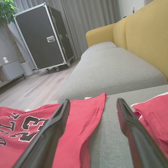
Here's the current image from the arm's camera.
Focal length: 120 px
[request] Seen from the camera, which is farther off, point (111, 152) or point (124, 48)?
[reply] point (124, 48)
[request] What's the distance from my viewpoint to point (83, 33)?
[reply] 336.8 centimeters
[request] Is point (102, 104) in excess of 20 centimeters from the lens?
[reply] yes
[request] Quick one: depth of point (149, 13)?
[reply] 66.2 centimeters
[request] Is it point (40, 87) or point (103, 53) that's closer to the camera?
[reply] point (103, 53)
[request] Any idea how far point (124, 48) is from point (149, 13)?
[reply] 86.1 centimeters
